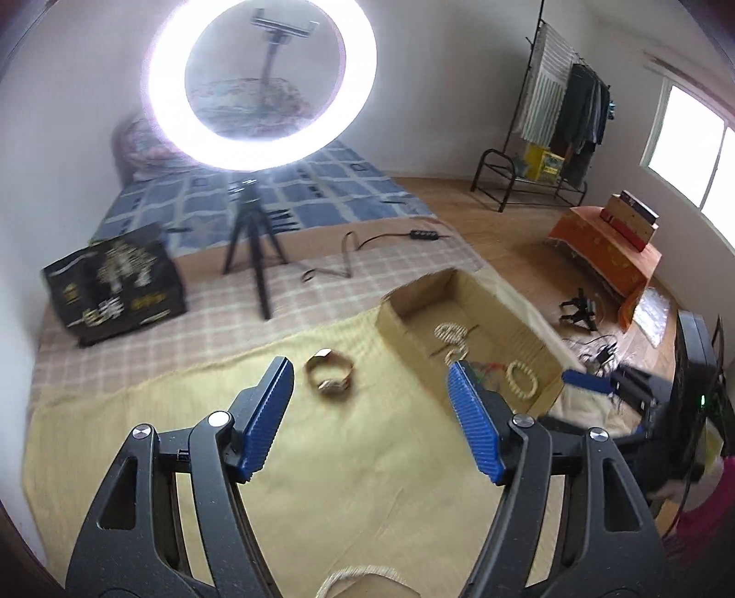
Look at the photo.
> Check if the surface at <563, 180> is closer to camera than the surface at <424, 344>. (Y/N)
N.
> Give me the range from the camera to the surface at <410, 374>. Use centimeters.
About 37 cm.
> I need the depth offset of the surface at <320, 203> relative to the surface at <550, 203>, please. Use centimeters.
About -147 cm.
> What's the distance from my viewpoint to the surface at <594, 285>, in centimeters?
About 130 cm.
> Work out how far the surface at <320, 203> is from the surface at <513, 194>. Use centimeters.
About 197 cm.
